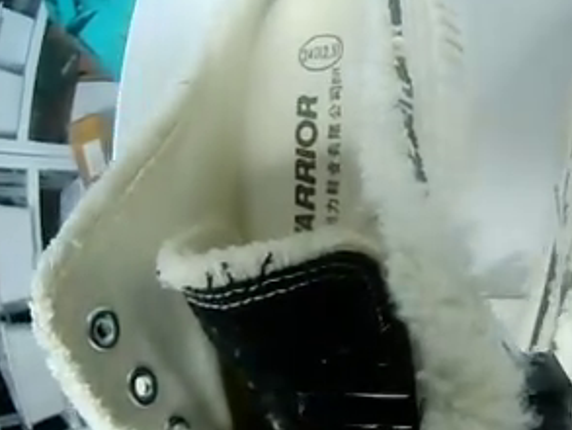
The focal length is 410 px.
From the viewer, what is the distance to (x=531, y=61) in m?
0.181

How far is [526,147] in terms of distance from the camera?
0.186 meters

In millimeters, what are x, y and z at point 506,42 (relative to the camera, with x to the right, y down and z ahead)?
(117, -97, 190)

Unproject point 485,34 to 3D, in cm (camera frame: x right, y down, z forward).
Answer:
(10.8, -10.4, 19.8)

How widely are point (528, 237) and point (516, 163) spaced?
0.133 feet

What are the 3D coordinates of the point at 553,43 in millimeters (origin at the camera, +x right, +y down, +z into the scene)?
(137, -92, 172)

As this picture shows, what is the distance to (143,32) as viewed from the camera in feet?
0.623

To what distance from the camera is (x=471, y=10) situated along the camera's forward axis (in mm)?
202

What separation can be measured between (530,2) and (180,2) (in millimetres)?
187

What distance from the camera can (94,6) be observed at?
45.42 inches

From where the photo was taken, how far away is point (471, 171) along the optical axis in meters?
0.207

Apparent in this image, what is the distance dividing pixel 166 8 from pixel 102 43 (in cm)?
128.7

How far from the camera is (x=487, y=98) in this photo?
20.0cm

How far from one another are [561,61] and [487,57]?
0.043 m

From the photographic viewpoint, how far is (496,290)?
7.86 inches

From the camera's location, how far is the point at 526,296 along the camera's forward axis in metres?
0.189
